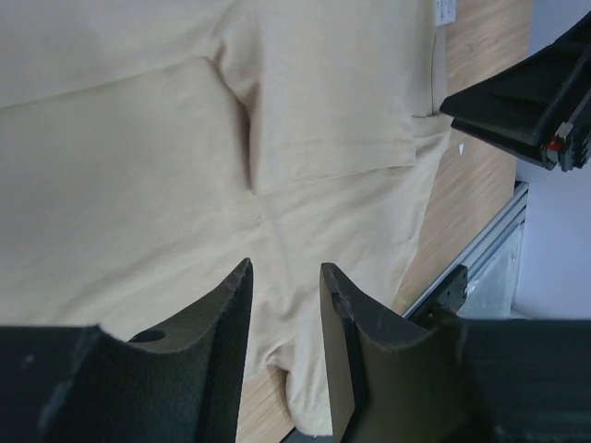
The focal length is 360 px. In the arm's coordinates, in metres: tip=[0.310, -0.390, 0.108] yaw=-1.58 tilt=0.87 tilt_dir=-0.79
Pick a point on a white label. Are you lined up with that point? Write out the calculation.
White label: at (448, 17)
Where the gripper would land if lowered straight down: (192, 220)
Error right in the picture ≈ 0.242 m
Error up in the picture ≈ 0.140 m
Picture right, in the arm's axes = (cos(yaw), sin(yaw)) = (cos(-1.58), sin(-1.58)) = (-0.009, -1.000)
Picture up, in the arm's axes = (-sin(yaw), cos(yaw)) = (1.000, -0.009)
Move = error right × picture right + error up × picture up = 0.242 × (-0.009, -1.000) + 0.140 × (1.000, -0.009) = (0.138, -0.243) m
Goal = tip + move = (0.310, -0.390) + (0.138, -0.243) = (0.448, -0.633) m
Length of the move = √(0.138² + (-0.243)²) = 0.279 m
Lined up (within 0.02 m)? 0.279 ≥ 0.02, so no
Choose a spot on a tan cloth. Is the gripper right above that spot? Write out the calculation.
Tan cloth: at (136, 159)
Where the gripper would land if lowered straight down: (192, 220)
Error right in the picture ≈ -0.028 m
Error up in the picture ≈ 0.038 m
Picture right, in the arm's axes = (cos(yaw), sin(yaw)) = (cos(-1.58), sin(-1.58)) = (-0.009, -1.000)
Picture up, in the arm's axes = (-sin(yaw), cos(yaw)) = (1.000, -0.009)
Move = error right × picture right + error up × picture up = -0.028 × (-0.009, -1.000) + 0.038 × (1.000, -0.009) = (0.038, 0.028) m
Goal = tip + move = (0.310, -0.390) + (0.038, 0.028) = (0.348, -0.362) m
Length of the move = √(0.038² + 0.028²) = 0.047 m
Lined up (within 0.02 m)? 0.047 ≥ 0.02, so no
